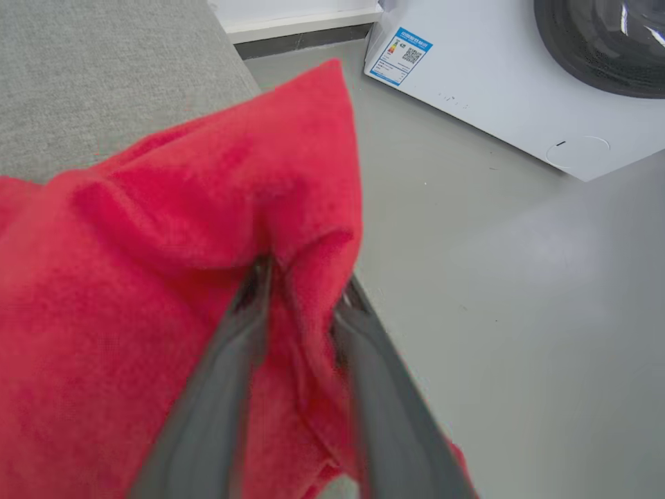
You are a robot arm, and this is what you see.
Operator: How far away from the viewer does the spot at pixel (178, 88) sit?
Robot: 0.161 m
Operator: the spot at pixel (231, 98) or the spot at pixel (125, 117) nearer to camera
Robot: The spot at pixel (125, 117)
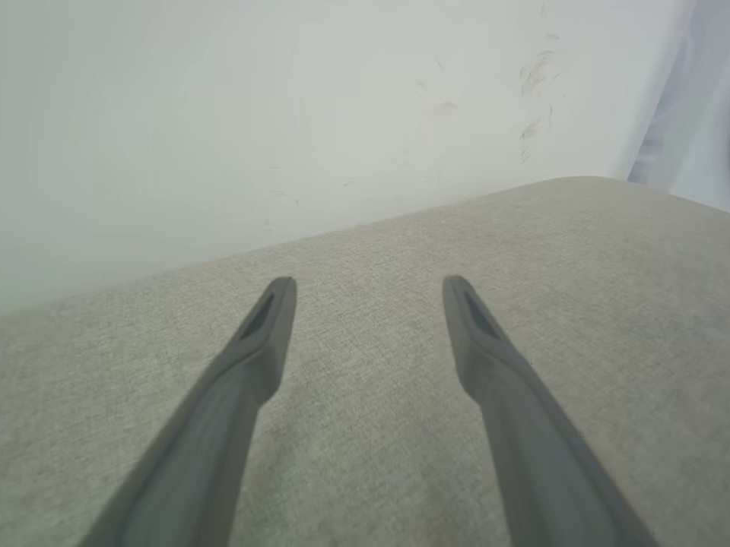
Operator: How far away from the viewer does the spot at pixel (36, 131) sit?
Robot: 0.298 m
Operator: the spot at pixel (133, 423) or the spot at pixel (461, 194) nearer to camera
Robot: The spot at pixel (133, 423)
